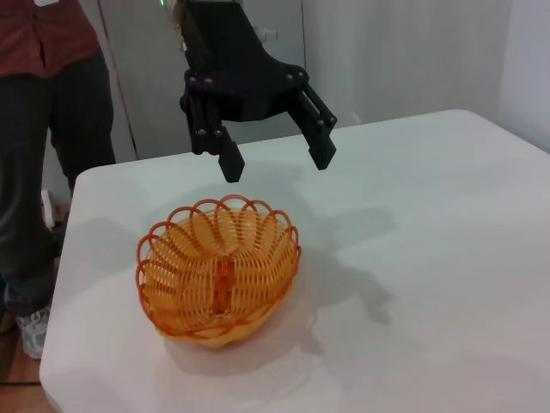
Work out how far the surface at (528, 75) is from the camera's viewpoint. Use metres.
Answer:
0.762 metres
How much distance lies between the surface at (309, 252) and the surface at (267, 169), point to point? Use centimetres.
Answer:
20.3 centimetres
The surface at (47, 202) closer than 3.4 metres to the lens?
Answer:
Yes
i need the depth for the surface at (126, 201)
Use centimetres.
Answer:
64.7 centimetres
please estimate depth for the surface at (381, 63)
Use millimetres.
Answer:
1285 millimetres
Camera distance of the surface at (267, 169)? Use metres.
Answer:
0.709 metres
